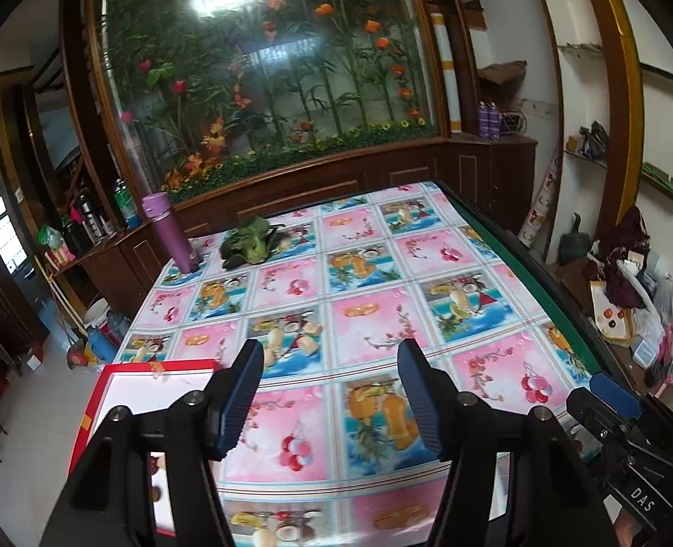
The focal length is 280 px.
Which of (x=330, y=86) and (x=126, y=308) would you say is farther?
(x=126, y=308)

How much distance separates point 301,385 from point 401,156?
133.5 centimetres

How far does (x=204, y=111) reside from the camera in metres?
1.12

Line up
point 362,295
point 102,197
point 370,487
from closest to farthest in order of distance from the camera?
point 370,487 → point 362,295 → point 102,197

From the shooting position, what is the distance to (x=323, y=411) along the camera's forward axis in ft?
0.97

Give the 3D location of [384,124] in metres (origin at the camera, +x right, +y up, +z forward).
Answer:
(0.265, 0.815, 1.335)

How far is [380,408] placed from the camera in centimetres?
28.5

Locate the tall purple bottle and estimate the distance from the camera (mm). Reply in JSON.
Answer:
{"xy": [171, 232], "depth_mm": 571}

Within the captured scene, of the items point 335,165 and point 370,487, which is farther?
point 335,165

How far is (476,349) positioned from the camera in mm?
314

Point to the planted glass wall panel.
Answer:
[261, 84]

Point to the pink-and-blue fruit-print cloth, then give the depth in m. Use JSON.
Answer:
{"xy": [368, 312], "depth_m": 0.411}

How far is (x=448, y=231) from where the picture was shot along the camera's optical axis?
543mm

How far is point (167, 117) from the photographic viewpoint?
108.7 centimetres

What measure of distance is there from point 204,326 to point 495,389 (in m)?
0.47

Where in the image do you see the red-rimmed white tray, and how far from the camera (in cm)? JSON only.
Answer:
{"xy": [109, 375], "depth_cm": 35.1}

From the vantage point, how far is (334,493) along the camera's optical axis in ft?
0.69

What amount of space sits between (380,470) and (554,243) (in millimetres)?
1454

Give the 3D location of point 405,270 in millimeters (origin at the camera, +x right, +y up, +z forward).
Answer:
(122, 6, 472)

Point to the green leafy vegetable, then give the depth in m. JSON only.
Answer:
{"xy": [252, 245], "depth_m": 0.560}

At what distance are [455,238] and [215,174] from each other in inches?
50.85

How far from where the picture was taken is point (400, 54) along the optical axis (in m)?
1.10
